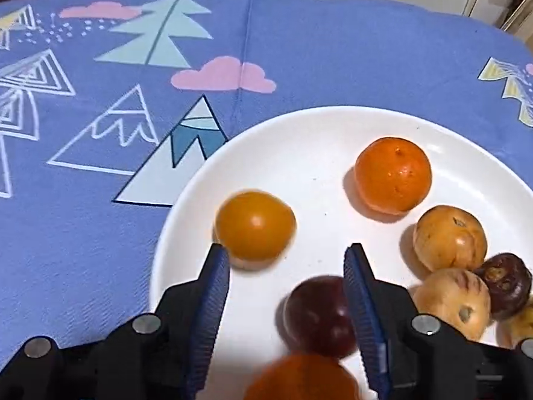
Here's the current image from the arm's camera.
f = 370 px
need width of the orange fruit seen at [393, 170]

~0.047 m

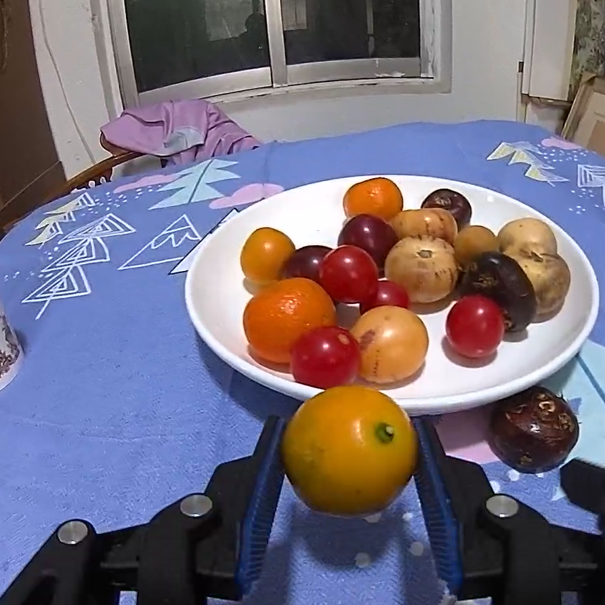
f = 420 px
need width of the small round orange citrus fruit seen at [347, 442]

~0.035 m

